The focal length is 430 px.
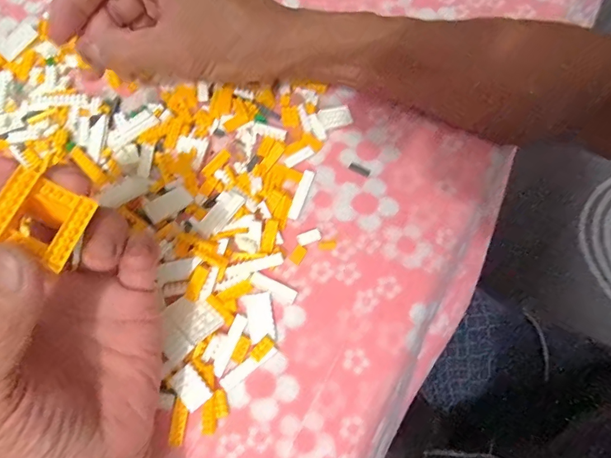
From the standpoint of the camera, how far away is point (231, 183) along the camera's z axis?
310 millimetres

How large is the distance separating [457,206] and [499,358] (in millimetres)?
210

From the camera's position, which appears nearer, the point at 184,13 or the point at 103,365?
the point at 103,365

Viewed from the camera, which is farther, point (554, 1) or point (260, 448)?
point (554, 1)

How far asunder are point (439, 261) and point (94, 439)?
0.236 metres

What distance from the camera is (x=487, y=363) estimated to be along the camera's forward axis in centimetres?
44.7

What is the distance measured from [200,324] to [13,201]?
5.32 inches

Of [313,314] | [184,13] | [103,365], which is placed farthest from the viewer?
[313,314]

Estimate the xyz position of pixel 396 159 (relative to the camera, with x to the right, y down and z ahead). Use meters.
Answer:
(0.069, -0.053, 0.335)

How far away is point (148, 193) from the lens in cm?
29.9

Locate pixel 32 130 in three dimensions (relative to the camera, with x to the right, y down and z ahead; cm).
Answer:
(-20.2, -7.3, 31.6)

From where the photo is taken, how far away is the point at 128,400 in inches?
8.03

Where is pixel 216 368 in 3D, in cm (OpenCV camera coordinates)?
(-5.5, 8.6, 26.4)

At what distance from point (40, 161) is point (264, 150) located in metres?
0.162

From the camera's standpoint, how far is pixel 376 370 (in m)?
0.277

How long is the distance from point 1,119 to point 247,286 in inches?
8.89

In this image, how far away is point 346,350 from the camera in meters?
0.279

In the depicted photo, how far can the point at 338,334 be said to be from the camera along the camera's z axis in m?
0.283

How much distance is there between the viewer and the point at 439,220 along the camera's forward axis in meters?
0.320

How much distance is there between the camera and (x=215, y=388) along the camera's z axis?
26.1 cm

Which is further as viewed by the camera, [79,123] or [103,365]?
[79,123]

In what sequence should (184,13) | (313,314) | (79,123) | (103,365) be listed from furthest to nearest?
(79,123) > (313,314) > (184,13) > (103,365)

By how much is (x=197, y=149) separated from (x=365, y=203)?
129 millimetres
